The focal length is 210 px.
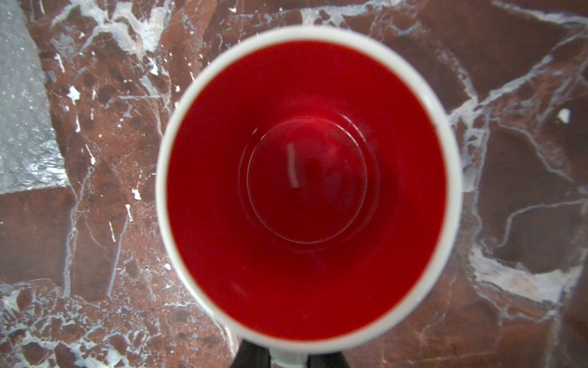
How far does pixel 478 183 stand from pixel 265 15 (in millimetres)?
167

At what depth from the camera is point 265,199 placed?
0.130m

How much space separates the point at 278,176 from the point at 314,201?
27mm

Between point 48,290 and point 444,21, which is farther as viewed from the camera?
point 48,290

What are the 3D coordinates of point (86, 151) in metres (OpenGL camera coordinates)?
(-0.151, 0.024, -0.155)

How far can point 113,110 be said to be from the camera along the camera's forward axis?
0.149 metres

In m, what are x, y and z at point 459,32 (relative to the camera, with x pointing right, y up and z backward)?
(0.102, 0.084, -0.122)

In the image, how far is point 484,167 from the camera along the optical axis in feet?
0.417

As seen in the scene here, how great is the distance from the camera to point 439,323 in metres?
0.139

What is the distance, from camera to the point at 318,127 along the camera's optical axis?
0.124 metres

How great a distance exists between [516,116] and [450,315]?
122mm

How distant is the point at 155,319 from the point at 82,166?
0.123 metres

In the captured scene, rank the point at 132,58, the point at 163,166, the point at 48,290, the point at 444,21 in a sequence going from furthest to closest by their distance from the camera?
the point at 48,290
the point at 132,58
the point at 444,21
the point at 163,166

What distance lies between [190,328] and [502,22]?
27.8cm

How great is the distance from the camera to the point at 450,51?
12.3 cm

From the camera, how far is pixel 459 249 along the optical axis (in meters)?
0.133

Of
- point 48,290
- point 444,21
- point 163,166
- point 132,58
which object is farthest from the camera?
point 48,290

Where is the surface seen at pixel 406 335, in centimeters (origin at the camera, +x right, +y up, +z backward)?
(8.3, -9.6, -14.2)

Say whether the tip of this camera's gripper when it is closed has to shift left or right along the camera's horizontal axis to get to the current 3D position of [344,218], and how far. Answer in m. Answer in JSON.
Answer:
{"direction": "right", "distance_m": 0.035}

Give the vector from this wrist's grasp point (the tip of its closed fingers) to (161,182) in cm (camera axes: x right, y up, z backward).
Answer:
(-4.0, 5.1, 3.1)

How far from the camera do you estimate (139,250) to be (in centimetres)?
15.8

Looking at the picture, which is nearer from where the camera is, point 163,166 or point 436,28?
point 163,166

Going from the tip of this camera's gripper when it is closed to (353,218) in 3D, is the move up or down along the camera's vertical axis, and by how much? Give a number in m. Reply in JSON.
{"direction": "up", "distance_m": 0.032}

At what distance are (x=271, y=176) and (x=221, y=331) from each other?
118mm

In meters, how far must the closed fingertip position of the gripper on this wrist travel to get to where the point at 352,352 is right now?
0.091

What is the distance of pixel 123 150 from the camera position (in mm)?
152
